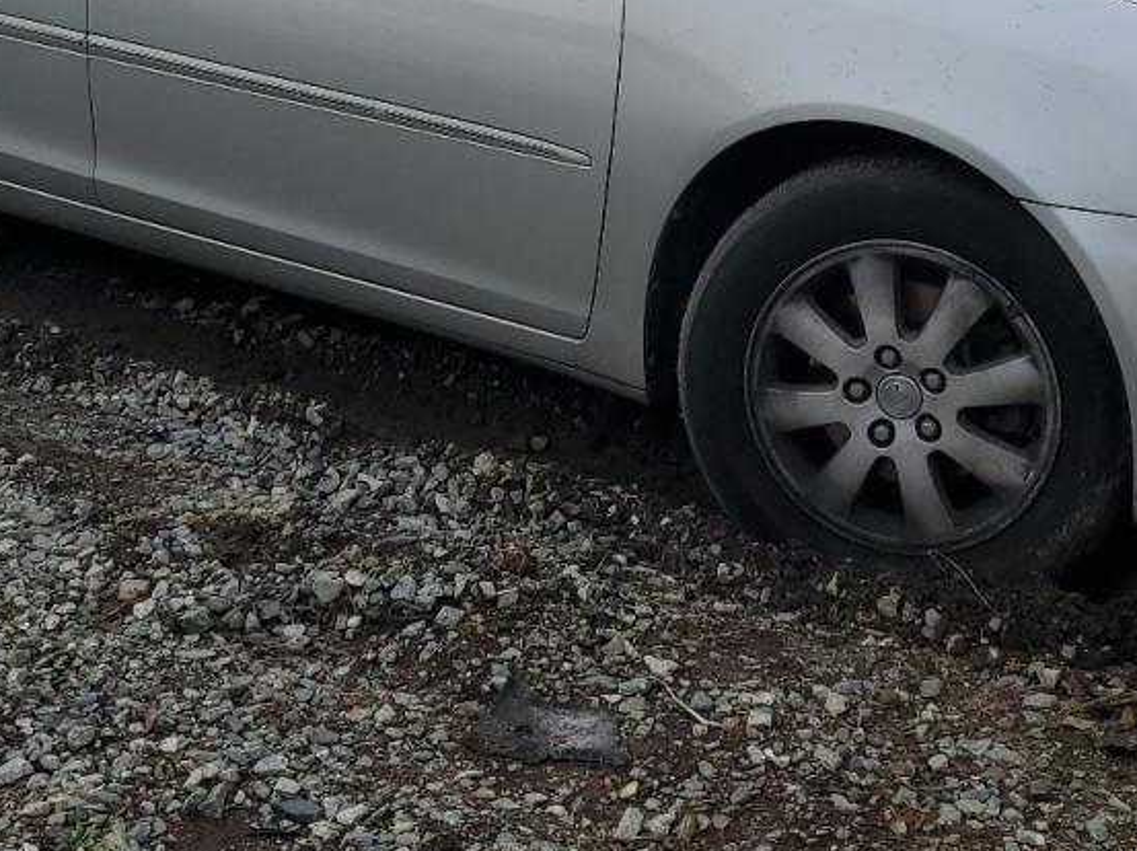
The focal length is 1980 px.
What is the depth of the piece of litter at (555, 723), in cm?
286.5
